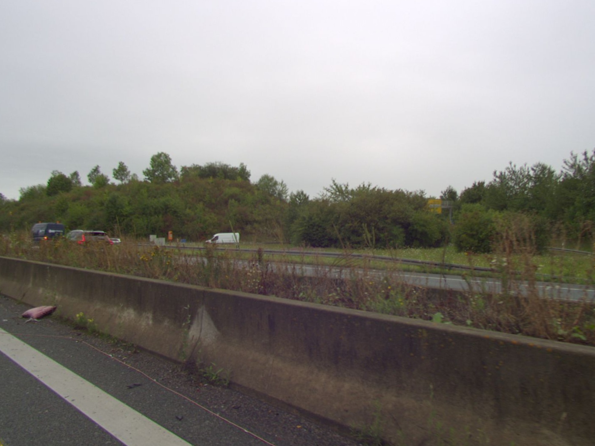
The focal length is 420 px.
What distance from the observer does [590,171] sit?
50.8m

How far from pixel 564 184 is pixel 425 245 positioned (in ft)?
86.7

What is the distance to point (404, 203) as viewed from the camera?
42720 millimetres

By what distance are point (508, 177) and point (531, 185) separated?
3.69 metres

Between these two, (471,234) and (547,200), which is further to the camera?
(547,200)

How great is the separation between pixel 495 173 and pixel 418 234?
1521 inches

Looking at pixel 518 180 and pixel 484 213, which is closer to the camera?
pixel 484 213

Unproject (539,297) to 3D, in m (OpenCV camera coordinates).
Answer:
(6.88, 1.99, 11.53)

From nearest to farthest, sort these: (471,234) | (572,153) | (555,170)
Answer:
1. (471,234)
2. (572,153)
3. (555,170)

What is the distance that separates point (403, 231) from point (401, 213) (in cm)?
280

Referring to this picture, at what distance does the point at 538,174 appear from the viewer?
6498 cm

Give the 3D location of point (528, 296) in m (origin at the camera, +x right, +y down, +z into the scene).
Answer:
(6.63, 1.98, 11.61)

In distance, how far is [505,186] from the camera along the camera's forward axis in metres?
71.4

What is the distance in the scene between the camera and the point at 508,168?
6933 cm

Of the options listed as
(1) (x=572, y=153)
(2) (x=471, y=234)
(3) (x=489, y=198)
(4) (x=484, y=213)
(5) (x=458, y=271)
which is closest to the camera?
(5) (x=458, y=271)

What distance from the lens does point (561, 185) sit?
56.7 metres

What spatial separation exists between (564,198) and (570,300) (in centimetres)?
5202

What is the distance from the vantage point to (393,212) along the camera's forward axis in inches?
1562

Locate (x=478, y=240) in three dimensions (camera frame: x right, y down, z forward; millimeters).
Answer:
(14995, 1341, 33351)

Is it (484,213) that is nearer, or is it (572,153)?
(484,213)

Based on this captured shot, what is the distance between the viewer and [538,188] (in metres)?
63.0

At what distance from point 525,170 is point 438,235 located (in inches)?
1548

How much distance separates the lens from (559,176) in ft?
211
